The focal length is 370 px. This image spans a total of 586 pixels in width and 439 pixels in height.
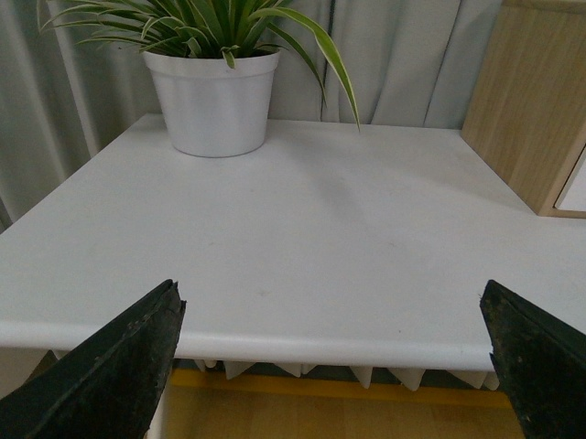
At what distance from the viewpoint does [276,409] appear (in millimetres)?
901

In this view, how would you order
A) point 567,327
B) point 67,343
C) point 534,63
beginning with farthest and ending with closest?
point 534,63, point 67,343, point 567,327

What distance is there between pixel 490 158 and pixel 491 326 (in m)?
0.510

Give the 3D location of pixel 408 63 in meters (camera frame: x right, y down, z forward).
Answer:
(0.187, -0.259, 0.584)

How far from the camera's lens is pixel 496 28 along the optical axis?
0.527 metres

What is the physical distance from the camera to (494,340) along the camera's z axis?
0.092 meters

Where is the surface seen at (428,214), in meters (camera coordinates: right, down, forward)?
(0.156, -0.012, 0.417)

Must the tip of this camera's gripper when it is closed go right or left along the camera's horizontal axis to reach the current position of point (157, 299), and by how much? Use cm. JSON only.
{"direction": "left", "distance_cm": 4.3}

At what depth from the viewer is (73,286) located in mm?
299

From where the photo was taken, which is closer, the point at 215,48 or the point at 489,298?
the point at 489,298

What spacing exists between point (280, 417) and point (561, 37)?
90.0 cm

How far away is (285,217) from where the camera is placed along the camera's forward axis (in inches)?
15.77

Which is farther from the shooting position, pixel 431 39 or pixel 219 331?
pixel 431 39

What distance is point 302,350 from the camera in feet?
0.858

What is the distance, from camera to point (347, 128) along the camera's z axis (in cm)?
63.6

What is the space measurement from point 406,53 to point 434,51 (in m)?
0.044

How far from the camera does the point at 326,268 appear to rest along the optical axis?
332 mm

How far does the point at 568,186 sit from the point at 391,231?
7.82 inches

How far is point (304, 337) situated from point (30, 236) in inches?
11.26

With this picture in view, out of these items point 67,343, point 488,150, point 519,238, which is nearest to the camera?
point 67,343

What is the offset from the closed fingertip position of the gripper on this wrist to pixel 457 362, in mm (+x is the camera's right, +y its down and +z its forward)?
(108, 81, 159)

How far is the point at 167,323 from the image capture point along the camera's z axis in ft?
0.293

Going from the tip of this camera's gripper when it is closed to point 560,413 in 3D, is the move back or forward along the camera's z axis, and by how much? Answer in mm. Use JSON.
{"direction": "back", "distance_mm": 29}

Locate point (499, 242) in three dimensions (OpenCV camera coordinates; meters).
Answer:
(0.214, 0.019, 0.376)

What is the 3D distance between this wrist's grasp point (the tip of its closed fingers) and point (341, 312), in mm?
195

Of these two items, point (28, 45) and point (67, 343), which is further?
point (28, 45)

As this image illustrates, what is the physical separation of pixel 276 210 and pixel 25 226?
257 millimetres
